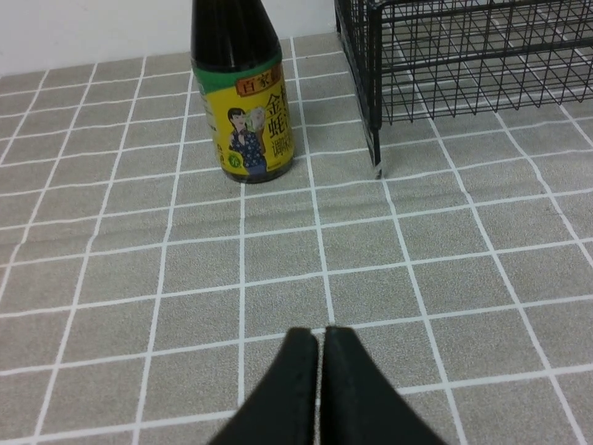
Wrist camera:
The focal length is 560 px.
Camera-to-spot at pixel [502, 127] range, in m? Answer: Around 0.408 meters
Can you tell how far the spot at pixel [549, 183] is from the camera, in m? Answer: Around 0.354 meters
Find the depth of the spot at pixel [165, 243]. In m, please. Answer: Around 0.354 meters
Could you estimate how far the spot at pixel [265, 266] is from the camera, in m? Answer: Around 0.327 meters
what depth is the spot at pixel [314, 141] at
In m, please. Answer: Around 0.422 meters
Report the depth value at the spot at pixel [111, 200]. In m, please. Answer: Around 0.394 meters
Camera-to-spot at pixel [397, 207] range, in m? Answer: Around 0.353 meters
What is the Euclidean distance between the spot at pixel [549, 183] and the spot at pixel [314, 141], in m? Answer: Around 0.166 meters
